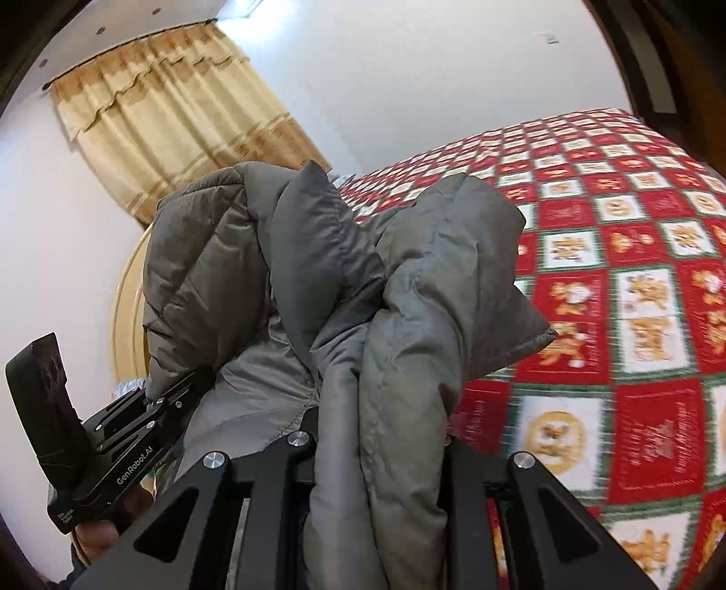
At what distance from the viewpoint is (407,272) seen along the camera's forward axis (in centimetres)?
10.0

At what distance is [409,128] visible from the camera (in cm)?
189.4

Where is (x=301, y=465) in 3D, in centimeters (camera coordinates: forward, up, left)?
(7.2, -4.5, 1.9)

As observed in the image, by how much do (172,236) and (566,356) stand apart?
322 millimetres

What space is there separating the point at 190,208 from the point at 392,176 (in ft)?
3.643

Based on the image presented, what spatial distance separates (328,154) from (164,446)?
2.389 m

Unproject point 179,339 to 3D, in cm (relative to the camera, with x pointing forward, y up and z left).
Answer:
(16.0, -1.8, 12.7)

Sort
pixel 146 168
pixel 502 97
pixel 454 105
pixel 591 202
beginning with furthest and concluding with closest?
1. pixel 454 105
2. pixel 502 97
3. pixel 146 168
4. pixel 591 202

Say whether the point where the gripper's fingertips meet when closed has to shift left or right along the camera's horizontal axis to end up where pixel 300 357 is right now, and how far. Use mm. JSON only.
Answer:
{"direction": "left", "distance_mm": 34}

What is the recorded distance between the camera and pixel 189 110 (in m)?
1.107

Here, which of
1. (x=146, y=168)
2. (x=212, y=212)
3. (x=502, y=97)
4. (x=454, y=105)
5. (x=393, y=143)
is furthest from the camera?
(x=393, y=143)

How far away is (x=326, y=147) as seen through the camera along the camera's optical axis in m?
2.037

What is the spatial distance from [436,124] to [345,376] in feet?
7.631

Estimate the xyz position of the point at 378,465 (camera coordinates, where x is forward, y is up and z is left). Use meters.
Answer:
(0.069, -0.042, -0.003)

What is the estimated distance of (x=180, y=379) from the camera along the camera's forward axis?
167 mm

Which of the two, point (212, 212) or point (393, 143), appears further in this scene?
point (393, 143)

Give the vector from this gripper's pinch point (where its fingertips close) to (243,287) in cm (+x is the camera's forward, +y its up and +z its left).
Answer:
(2.3, 5.1, 7.2)

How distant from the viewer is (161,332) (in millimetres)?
162

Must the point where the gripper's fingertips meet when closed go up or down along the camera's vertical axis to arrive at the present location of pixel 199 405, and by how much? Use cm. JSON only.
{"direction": "down", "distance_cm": 2.4}

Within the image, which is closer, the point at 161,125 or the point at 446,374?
the point at 446,374

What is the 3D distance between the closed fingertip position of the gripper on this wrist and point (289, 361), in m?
0.045

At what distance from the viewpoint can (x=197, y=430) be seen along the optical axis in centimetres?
13.3

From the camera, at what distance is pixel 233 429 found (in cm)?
12.4

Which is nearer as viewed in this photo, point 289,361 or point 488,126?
point 289,361

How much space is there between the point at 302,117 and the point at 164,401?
243.1 centimetres

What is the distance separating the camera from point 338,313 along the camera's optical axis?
4.48 inches

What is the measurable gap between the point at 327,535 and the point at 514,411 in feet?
0.658
